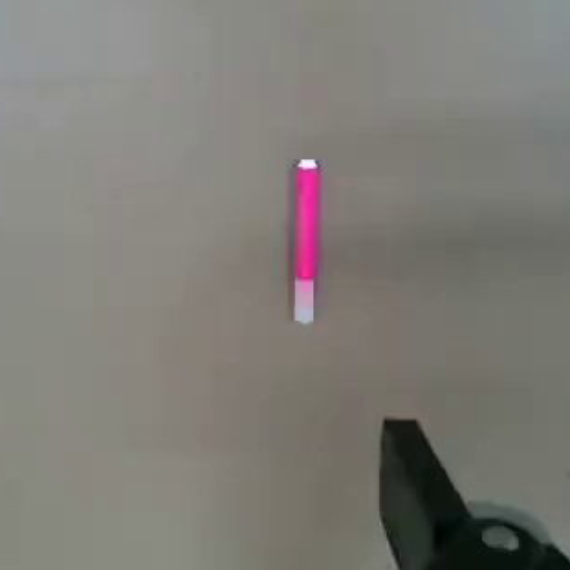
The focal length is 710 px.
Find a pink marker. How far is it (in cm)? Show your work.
Pixel: (306, 169)
Edges: (304, 323), (308, 160)
Span in pixels = √((308 − 304)² + (323 − 160)²) = 163 px
Physical span ≈ 13.4 cm
Depth = focal length × physical span ÷ span in pixels = 710 × 13.4 ÷ 163 = 58.4 cm
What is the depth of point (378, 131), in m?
0.562
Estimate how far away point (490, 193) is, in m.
0.569
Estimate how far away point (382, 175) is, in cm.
56.7
